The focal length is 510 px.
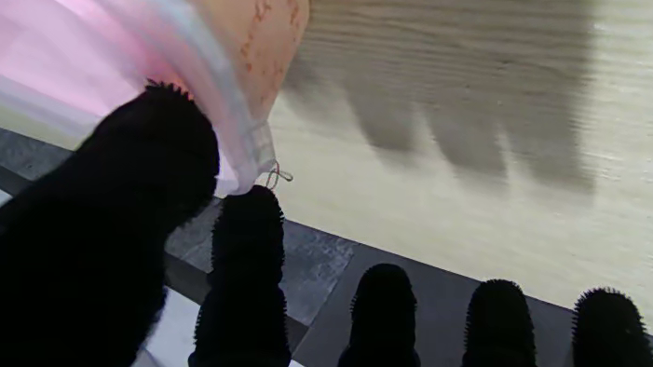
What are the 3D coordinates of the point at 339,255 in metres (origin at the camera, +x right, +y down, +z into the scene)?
(0.011, 0.058, 0.418)

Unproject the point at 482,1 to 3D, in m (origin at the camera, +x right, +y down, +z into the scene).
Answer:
(0.036, -0.042, 0.114)

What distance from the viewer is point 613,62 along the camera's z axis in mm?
115

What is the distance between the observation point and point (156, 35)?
82 millimetres

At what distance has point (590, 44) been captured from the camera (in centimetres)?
11.3

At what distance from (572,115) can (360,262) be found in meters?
0.287

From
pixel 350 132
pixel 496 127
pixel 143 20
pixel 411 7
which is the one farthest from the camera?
pixel 350 132

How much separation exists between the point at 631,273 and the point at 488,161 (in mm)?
91

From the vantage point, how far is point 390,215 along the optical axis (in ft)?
0.897

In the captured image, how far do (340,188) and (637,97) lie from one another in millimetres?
161

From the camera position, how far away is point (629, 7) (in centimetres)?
10.0

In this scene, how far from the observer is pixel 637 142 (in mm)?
136

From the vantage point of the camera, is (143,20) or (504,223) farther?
(504,223)

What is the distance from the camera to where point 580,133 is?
0.468ft

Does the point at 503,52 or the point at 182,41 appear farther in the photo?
the point at 503,52

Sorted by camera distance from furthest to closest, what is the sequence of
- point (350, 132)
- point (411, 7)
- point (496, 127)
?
point (350, 132) > point (496, 127) > point (411, 7)

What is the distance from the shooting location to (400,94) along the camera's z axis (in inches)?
6.42

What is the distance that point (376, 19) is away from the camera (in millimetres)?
135

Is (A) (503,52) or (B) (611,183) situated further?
(B) (611,183)

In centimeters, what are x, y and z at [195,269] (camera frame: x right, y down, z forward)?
(-11.4, 7.4, 44.7)

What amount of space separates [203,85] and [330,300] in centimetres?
32.7

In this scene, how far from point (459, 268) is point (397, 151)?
0.132 metres

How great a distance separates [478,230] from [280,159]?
104 millimetres
